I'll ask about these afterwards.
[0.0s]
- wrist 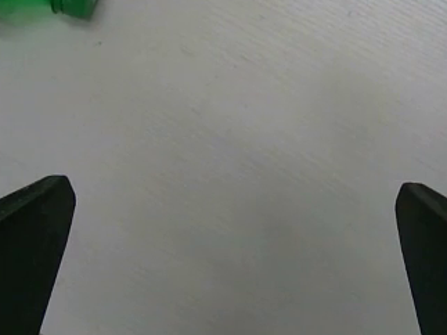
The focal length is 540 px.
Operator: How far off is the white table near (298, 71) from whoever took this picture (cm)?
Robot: 31.4
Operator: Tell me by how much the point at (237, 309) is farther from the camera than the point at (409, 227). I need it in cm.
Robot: 20.4
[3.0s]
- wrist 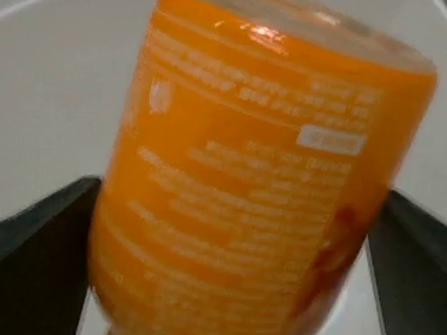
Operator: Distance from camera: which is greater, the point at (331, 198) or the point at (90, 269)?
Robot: point at (90, 269)
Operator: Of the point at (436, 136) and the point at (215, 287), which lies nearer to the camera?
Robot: point at (215, 287)
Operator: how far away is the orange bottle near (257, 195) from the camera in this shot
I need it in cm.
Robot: 9.6
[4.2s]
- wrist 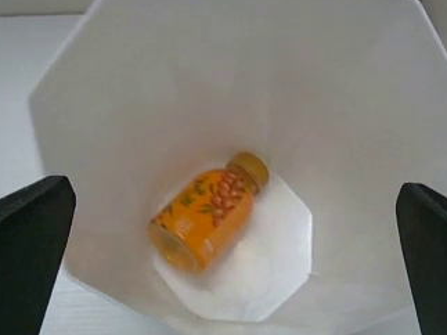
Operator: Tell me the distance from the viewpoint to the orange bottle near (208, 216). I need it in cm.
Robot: 44.8
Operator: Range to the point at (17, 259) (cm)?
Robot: 12.1
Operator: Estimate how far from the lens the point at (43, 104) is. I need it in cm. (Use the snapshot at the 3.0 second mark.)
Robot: 23.9
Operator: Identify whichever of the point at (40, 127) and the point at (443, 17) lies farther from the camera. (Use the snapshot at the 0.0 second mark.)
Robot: point at (40, 127)
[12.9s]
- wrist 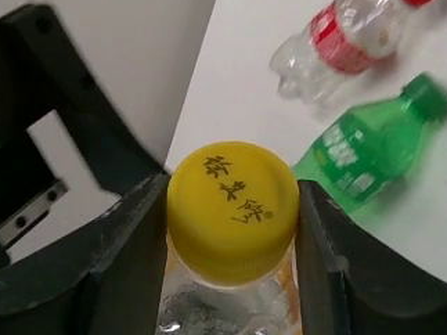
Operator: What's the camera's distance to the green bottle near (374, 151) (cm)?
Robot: 37.2
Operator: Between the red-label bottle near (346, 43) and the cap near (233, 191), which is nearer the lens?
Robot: cap
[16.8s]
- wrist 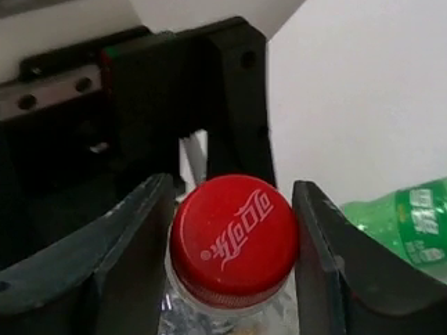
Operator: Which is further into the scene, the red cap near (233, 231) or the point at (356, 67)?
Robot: point at (356, 67)
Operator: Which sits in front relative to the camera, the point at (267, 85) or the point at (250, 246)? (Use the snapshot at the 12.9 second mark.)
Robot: point at (250, 246)
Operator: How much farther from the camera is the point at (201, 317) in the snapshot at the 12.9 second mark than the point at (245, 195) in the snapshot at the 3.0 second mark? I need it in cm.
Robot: 7.1
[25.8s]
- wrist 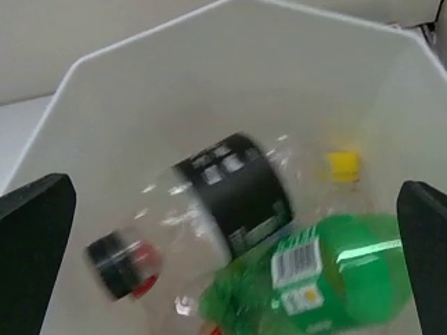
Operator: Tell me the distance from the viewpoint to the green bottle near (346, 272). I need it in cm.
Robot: 26.3
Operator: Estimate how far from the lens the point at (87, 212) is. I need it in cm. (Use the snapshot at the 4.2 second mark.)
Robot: 31.1
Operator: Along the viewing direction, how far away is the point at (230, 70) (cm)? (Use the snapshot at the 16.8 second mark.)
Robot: 21.7
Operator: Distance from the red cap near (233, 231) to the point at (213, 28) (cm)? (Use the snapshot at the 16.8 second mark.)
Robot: 12.2
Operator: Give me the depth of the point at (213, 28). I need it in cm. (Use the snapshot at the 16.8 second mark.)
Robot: 22.2
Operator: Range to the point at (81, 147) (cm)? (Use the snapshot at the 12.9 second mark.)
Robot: 28.0
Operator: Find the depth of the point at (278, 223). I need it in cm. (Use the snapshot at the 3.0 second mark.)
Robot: 9.8
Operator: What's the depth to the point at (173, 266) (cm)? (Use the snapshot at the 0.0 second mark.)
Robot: 34.6
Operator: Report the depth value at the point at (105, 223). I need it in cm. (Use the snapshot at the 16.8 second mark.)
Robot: 11.0
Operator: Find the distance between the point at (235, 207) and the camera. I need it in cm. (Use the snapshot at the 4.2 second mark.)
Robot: 46.3
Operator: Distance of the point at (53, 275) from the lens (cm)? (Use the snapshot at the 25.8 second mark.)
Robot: 14.4
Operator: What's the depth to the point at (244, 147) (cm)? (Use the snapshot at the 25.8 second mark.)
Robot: 30.2
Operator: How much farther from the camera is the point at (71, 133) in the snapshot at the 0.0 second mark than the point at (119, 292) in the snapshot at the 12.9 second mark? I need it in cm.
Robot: 25.1
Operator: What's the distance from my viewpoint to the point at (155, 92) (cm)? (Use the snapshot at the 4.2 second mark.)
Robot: 37.7
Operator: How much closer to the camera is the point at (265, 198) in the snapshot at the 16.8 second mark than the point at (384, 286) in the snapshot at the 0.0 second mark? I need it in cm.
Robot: 19.3
